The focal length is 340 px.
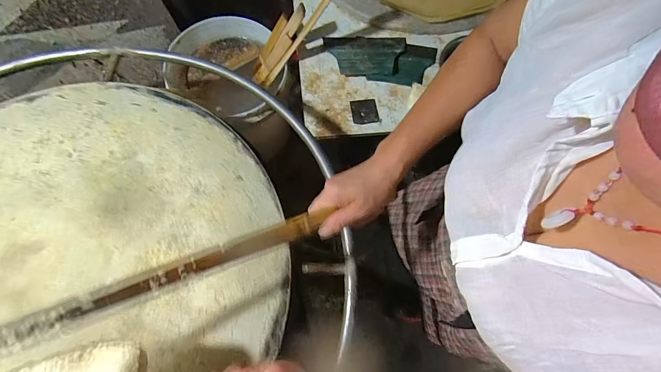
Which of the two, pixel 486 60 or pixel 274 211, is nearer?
pixel 486 60

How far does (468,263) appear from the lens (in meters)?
0.306

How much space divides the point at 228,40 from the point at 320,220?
693mm

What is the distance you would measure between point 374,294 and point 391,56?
0.817 m

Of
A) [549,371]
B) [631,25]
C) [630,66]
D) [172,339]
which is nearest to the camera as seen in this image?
[630,66]

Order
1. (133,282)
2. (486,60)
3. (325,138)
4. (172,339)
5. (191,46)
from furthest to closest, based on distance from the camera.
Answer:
(191,46), (325,138), (172,339), (486,60), (133,282)

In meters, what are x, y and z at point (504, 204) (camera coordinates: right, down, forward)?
(0.145, 0.016, 0.282)

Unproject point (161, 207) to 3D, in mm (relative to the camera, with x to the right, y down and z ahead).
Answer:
(-256, 33, 521)

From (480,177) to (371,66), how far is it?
0.561 metres

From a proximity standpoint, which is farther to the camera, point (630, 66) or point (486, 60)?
point (486, 60)

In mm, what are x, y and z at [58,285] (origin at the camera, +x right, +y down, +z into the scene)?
(-383, 140, 484)

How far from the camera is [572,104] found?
0.201 metres

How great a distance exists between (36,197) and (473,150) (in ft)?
2.030

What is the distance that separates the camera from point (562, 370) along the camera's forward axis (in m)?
0.233

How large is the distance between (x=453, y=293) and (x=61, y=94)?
712 mm

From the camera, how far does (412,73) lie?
0.815 m

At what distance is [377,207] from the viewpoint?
41.2cm

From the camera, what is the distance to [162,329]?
46.8 cm

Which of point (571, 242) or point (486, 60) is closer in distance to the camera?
point (571, 242)

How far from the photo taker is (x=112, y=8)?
0.802m

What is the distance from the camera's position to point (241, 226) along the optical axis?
513 millimetres

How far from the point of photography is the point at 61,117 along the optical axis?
1.872 feet

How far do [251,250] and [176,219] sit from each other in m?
0.186
